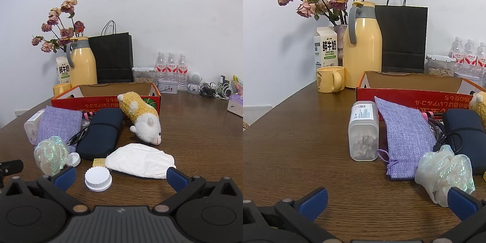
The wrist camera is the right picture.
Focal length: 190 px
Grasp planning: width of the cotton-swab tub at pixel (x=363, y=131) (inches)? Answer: Around 1.6 in, I'd say.
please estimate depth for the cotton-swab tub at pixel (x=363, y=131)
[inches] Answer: I'd say 9.7 in.
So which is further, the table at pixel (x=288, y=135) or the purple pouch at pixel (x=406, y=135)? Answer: Probably the table.
